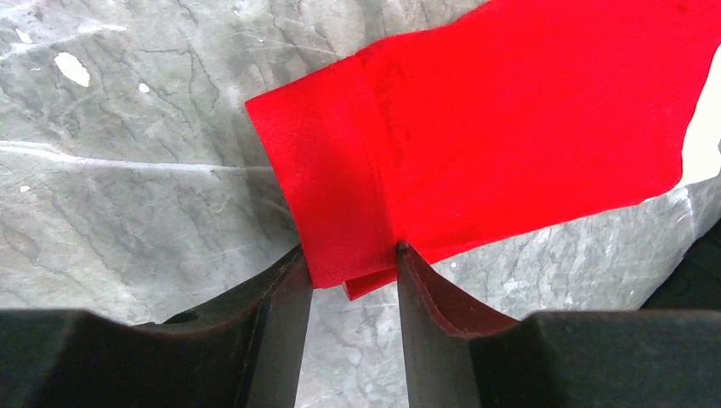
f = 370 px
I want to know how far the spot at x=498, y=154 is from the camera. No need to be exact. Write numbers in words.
Fifteen centimetres.
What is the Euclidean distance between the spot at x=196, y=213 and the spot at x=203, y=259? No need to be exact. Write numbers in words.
Two centimetres.
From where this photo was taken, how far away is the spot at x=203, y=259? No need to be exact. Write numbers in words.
Fourteen centimetres.
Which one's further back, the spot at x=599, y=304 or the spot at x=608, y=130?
The spot at x=599, y=304.
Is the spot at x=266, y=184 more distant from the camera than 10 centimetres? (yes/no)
Yes.
